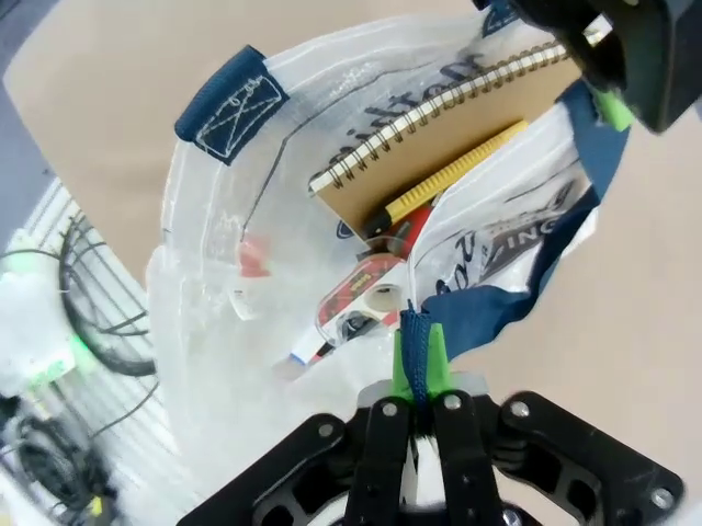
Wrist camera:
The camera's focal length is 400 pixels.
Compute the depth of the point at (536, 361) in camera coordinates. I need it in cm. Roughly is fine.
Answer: About 36cm
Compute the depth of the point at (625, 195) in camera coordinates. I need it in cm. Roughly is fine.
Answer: About 34cm
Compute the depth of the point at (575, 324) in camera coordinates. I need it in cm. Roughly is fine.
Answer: About 35cm
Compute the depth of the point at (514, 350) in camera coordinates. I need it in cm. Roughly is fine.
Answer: About 35cm
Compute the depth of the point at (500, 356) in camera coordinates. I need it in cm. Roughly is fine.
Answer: About 35cm
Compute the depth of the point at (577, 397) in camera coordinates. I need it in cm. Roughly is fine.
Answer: About 36cm
